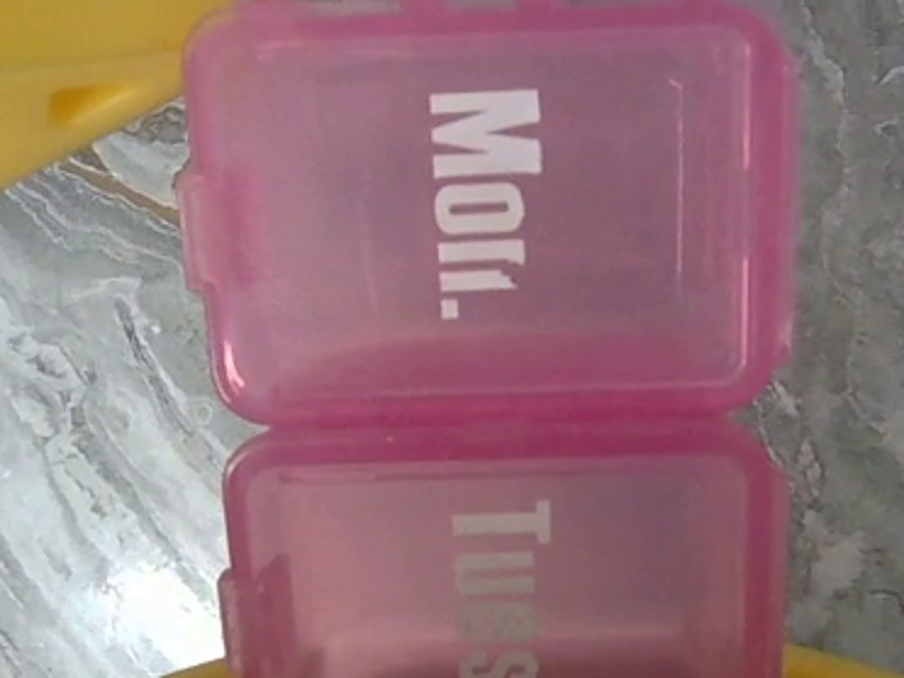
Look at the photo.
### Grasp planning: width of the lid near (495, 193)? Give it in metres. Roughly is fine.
0.03 metres

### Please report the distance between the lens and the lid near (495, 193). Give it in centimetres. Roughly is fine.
6 centimetres

